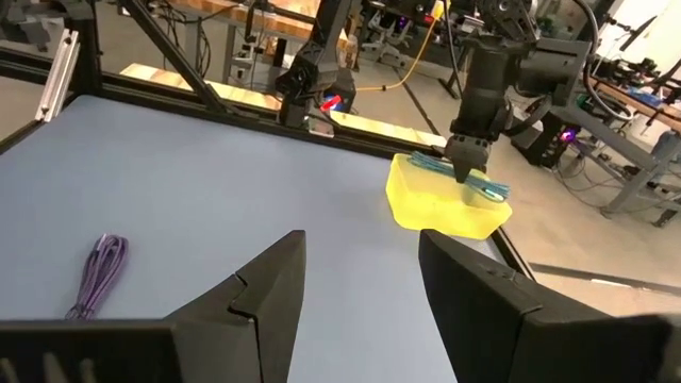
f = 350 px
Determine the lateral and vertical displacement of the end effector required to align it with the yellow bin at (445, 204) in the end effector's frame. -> 15.0 cm right / 14.7 cm down
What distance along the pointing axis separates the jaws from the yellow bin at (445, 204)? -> 37.7 cm
